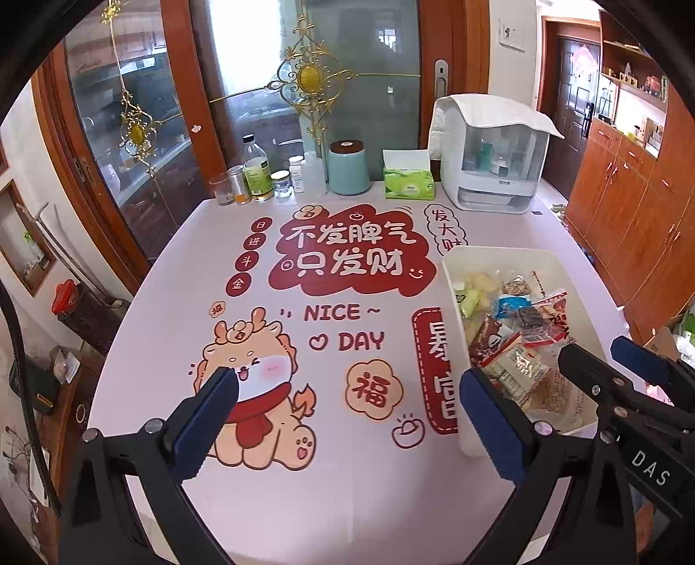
direct distance the surface at 365,95–the surface at 192,248 (cm) = 61.3
depth to the surface at 435,150 (cm) = 61.0
the surface at 365,95 depth from viewpoint (cm) = 57.2
the surface at 157,390 range from camera (cm) = 35.7
